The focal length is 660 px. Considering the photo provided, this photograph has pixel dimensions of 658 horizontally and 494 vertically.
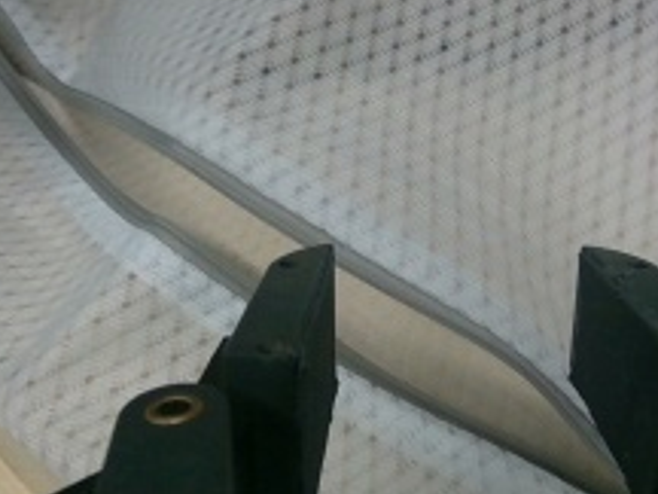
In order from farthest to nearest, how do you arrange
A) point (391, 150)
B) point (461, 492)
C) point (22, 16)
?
1. point (22, 16)
2. point (391, 150)
3. point (461, 492)

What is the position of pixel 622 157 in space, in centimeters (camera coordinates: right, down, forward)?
(8.3, -2.5, 17.9)

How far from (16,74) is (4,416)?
0.138m

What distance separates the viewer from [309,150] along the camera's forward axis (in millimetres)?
204

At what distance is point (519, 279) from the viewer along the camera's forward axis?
173mm

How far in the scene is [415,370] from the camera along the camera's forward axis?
16.8cm

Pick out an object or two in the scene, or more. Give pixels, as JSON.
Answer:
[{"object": "band", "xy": [412, 333]}]

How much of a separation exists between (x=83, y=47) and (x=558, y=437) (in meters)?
0.219

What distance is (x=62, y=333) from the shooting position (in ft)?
0.650

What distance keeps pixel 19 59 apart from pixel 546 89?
19.9cm

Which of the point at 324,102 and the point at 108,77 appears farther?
the point at 108,77

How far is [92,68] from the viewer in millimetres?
250

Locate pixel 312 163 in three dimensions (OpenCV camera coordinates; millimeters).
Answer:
(-4, -25, 202)

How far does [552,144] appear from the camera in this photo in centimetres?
18.7

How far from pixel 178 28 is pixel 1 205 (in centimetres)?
8.3

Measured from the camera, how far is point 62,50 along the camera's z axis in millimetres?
263

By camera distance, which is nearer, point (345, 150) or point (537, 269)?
point (537, 269)

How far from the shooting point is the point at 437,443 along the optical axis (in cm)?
15.7
